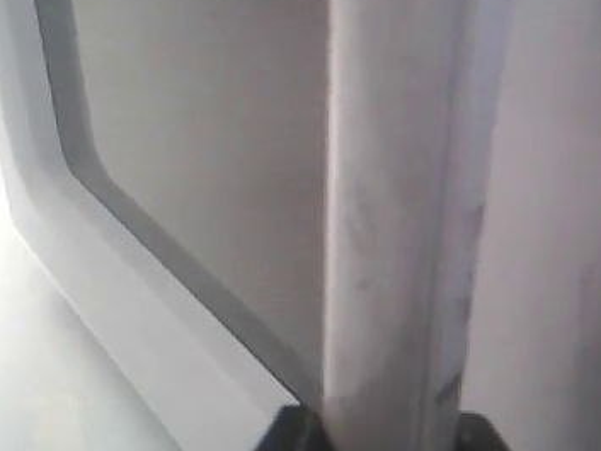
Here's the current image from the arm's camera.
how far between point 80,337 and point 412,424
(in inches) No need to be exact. Approximately 11 inches.
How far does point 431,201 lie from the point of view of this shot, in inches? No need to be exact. Point 431,201 sits about 3 inches away.
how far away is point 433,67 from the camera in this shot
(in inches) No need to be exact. Approximately 3 inches.
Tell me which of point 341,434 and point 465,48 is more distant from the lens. Point 341,434, it's more distant.
